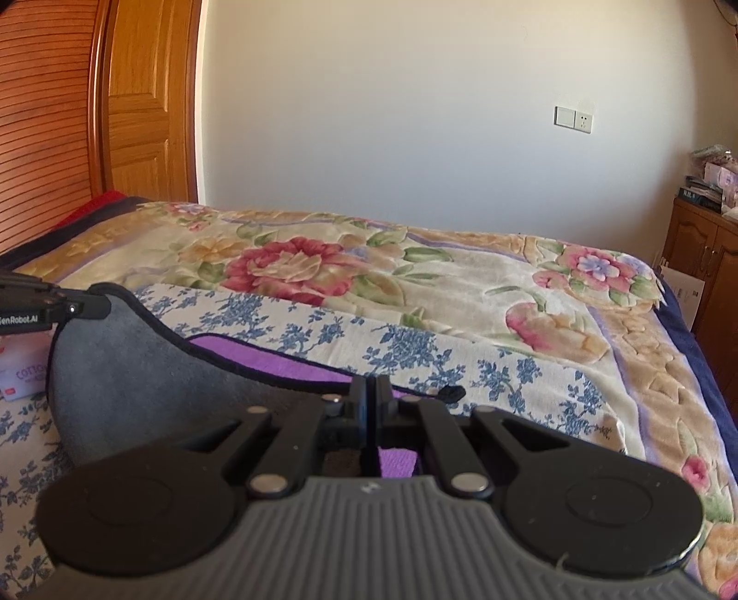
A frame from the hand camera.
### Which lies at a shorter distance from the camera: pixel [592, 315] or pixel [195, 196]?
pixel [592, 315]

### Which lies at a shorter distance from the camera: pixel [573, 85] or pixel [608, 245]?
pixel [573, 85]

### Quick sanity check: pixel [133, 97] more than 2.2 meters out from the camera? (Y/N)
N

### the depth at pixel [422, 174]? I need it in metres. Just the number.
1.40

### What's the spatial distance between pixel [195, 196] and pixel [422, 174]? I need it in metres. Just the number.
1.28

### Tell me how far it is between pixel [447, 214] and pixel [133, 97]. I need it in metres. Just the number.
1.60

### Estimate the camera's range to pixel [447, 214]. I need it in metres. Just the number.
1.44

